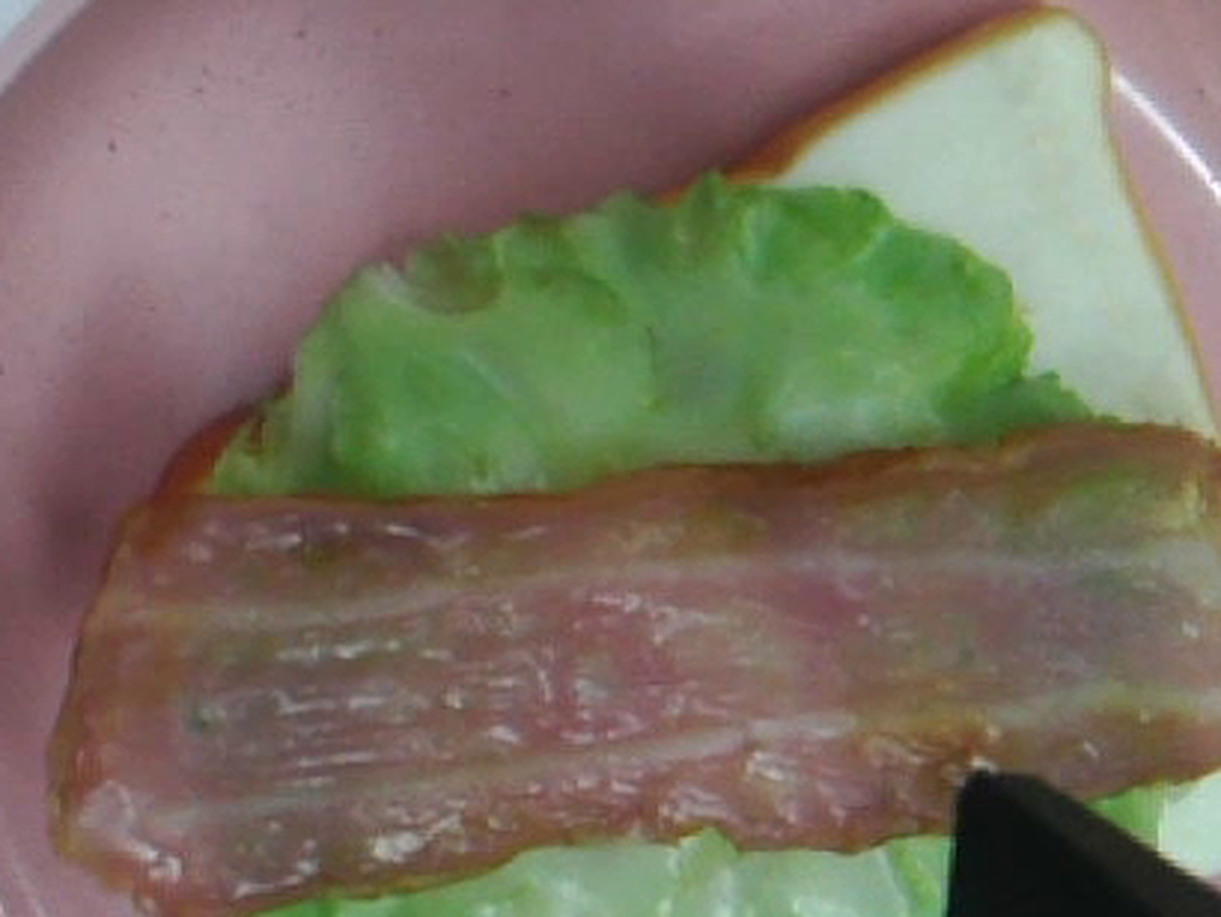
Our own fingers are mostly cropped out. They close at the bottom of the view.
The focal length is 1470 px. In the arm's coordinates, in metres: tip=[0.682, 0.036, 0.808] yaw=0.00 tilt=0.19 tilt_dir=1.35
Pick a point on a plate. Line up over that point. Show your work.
Plate: pixel (343, 58)
Where the gripper would land: (416, 755)
Offset right in the picture ~ -0.008 m
Offset up in the picture ~ 0.073 m
Picture right, in the arm's axes = (cos(yaw), sin(yaw)) = (cos(0.00), sin(0.00)) = (1.000, 0.000)
Picture up, in the arm's axes = (-sin(yaw), cos(yaw)) = (0.000, 1.000)
Move = offset right * picture right + offset up * picture up = -0.008 * (1.000, 0.000) + 0.073 * (0.000, 1.000) = (-0.008, 0.073) m
New position = tip + move = (0.682, 0.036) + (-0.008, 0.073) = (0.674, 0.109) m
Distance to move = sqrt((-0.008)**2 + 0.073**2) = 0.073 m
Lined up already (within 0.02 m)? 0.073 >= 0.02, so no
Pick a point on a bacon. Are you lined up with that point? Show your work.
Bacon: pixel (332, 698)
Where the gripper would land: (416, 755)
Offset right in the picture ~ -0.008 m
Offset up in the picture ~ 0.005 m
Picture right, in the arm's axes = (cos(yaw), sin(yaw)) = (cos(0.00), sin(0.00)) = (1.000, 0.000)
Picture up, in the arm's axes = (-sin(yaw), cos(yaw)) = (0.000, 1.000)
Move = offset right * picture right + offset up * picture up = -0.008 * (1.000, 0.000) + 0.005 * (0.000, 1.000) = (-0.008, 0.005) m
New position = tip + move = (0.682, 0.036) + (-0.008, 0.005) = (0.674, 0.041) m
Distance to move = sqrt((-0.008)**2 + 0.005**2) = 0.009 m
Lined up (within 0.02 m)? 0.009 < 0.02, so yes
